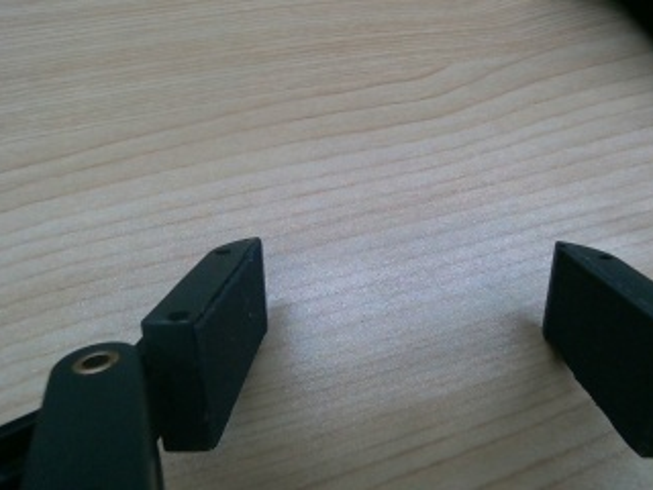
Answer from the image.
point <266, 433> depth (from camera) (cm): 10.1
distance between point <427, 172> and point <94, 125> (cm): 10.6
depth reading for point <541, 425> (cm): 9.7
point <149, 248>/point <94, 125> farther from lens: point <94, 125>
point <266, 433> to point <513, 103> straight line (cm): 12.5
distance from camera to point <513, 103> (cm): 14.3
